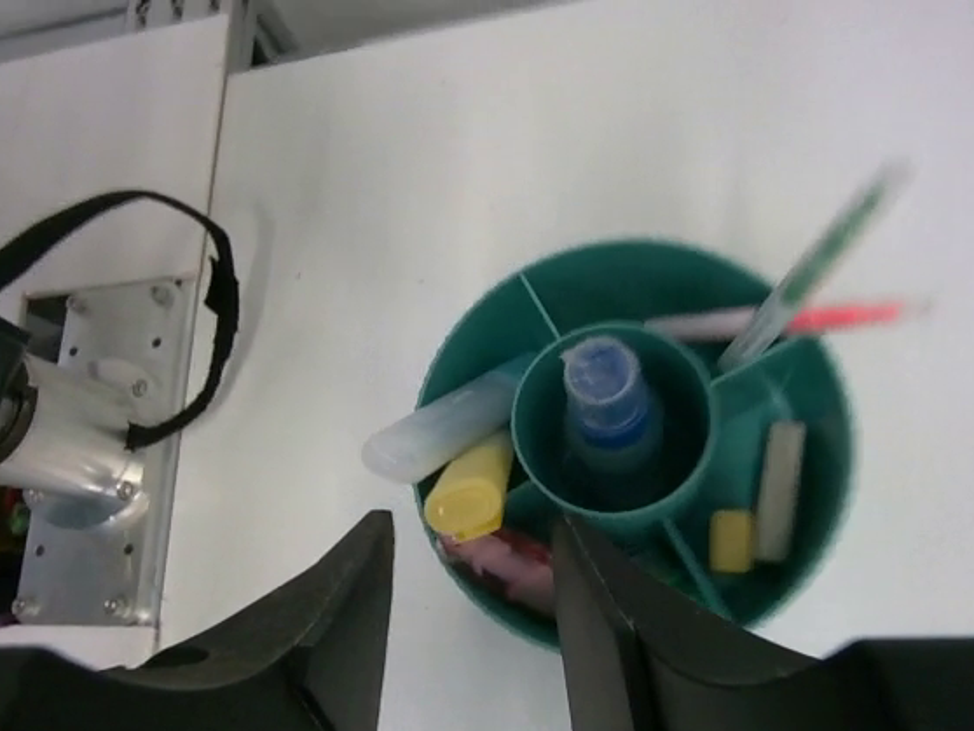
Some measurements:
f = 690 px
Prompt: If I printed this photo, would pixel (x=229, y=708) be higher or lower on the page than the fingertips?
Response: Lower

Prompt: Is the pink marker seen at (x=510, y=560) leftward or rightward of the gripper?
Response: Right

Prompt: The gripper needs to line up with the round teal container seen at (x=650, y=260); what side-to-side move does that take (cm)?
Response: Right 6.7 cm

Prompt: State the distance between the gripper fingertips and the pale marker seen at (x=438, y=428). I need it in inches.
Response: 3.6 in

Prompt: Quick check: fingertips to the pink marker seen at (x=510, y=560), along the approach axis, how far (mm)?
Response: 37 mm

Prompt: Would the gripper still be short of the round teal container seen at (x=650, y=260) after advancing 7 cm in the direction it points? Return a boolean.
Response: True

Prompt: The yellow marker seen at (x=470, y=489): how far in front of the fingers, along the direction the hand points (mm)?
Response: 44 mm

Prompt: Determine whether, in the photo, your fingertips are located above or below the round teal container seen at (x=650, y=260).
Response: Below

